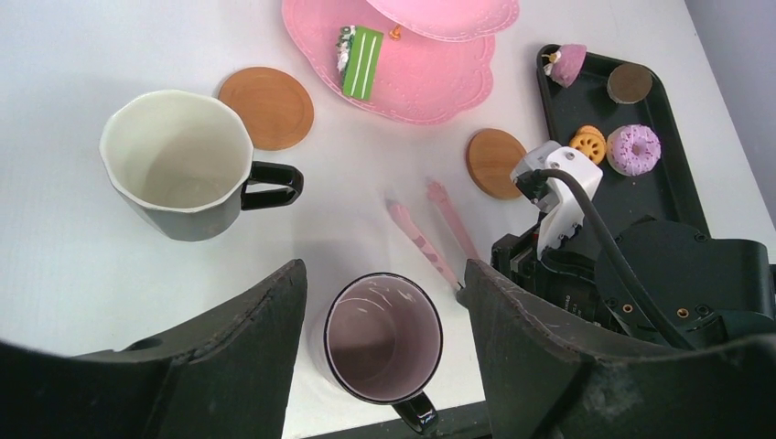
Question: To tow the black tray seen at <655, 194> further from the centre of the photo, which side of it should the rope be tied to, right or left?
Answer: Right

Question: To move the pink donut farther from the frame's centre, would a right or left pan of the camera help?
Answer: Left

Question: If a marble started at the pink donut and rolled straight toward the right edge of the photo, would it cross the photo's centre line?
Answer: No

